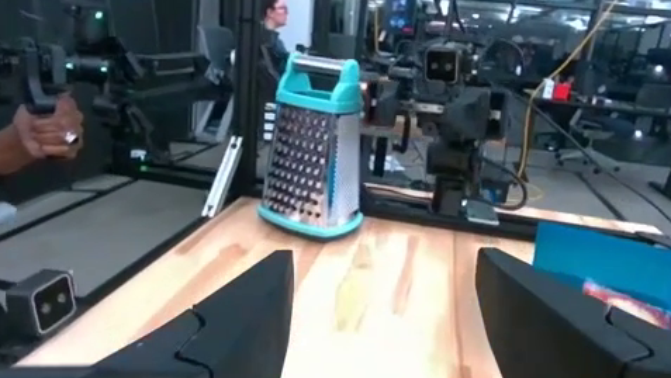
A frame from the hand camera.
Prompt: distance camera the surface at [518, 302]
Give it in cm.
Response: 8.4 centimetres

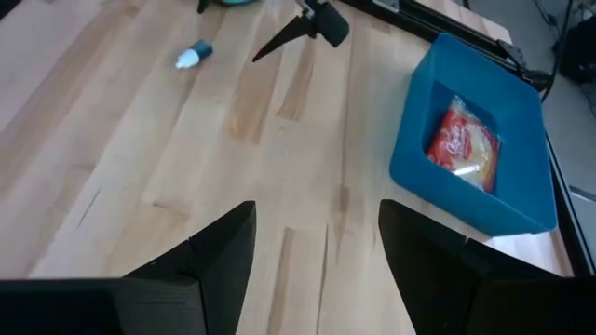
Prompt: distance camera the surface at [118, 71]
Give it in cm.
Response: 31.0 centimetres

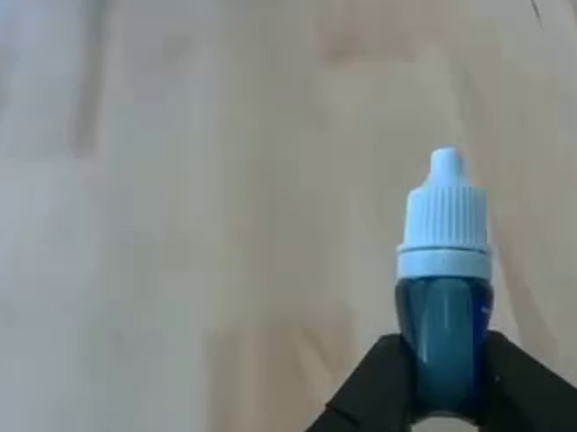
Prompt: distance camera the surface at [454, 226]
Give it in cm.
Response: 9.4 centimetres

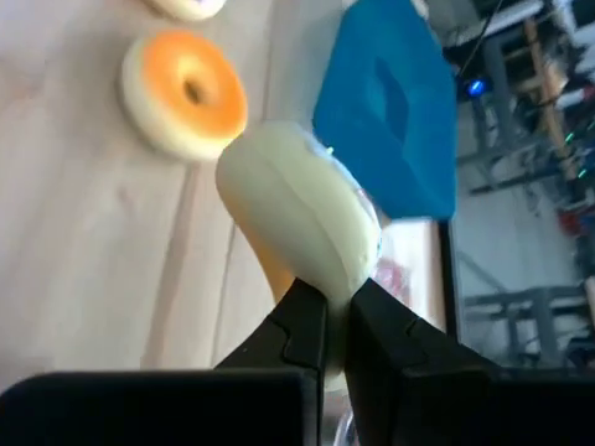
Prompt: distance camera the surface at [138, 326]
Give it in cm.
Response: 21.3 centimetres

